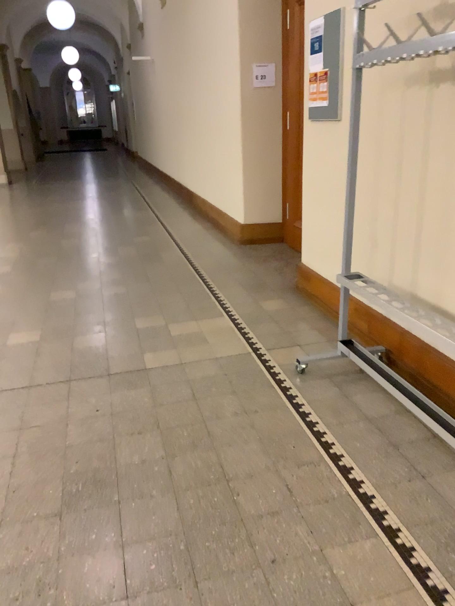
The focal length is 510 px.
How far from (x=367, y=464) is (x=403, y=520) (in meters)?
0.29

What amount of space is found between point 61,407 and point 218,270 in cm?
226

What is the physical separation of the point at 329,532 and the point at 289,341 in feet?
4.79

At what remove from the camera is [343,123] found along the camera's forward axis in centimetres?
283

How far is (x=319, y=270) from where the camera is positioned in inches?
144

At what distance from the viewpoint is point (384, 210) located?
8.75 ft

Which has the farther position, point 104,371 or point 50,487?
point 104,371

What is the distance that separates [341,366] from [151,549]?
1.44 meters

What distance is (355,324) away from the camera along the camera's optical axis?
285 cm

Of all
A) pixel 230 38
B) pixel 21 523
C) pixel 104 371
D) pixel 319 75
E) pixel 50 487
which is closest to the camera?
pixel 21 523

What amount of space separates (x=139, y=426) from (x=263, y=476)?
2.04ft

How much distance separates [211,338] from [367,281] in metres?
0.99

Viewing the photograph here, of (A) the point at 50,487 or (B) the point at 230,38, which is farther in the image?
(B) the point at 230,38

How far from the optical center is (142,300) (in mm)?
3736

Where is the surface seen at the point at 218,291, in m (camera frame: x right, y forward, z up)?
(-0.07, 3.89, 0.04)

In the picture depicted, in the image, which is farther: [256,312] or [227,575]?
[256,312]

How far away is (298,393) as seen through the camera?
2.46 metres

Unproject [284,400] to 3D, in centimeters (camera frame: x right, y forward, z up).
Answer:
(27, 240, -49)

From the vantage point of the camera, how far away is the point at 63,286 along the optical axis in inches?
161

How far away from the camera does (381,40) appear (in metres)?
2.25

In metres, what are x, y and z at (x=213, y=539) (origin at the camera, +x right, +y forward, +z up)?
(-0.04, 1.63, -0.78)

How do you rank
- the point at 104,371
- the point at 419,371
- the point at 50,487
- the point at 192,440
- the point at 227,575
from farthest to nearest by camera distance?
the point at 104,371 → the point at 419,371 → the point at 192,440 → the point at 50,487 → the point at 227,575

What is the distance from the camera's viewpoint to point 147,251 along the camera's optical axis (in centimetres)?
495
